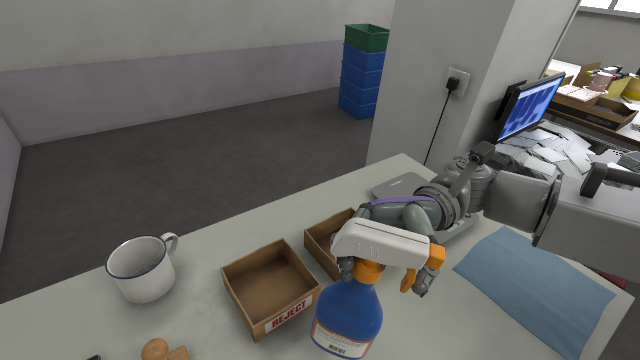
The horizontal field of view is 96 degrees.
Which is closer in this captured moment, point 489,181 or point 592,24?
point 489,181

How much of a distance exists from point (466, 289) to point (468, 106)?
70.6 cm

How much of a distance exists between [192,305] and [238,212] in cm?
133.2

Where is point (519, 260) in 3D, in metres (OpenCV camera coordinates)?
(0.419, 0.169, 0.613)

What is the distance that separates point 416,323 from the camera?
49.3 cm

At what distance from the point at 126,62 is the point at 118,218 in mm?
1363

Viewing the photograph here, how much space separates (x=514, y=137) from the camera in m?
1.12

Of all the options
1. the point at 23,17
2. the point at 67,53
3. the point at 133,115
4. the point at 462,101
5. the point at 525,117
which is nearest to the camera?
the point at 462,101

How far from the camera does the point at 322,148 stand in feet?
8.07

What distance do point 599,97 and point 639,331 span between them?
1085mm

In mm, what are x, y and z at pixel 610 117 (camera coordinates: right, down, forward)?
(1178, -253, 1183)

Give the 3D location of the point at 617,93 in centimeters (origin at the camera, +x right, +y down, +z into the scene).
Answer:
(153.7, -44.7, 150.7)

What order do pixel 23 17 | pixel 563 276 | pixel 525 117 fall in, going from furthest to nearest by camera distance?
pixel 23 17 → pixel 525 117 → pixel 563 276

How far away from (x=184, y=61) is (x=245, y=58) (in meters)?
0.56

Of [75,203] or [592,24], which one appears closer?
[75,203]

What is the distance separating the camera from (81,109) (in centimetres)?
231.6

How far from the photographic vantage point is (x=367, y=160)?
1.58 m

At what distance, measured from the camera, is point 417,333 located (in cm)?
48.0

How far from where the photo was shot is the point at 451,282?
0.56 metres

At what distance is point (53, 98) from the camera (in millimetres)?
2184

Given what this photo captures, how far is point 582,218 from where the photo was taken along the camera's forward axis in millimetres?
329

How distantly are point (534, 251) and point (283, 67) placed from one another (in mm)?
2955

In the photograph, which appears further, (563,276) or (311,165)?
(311,165)
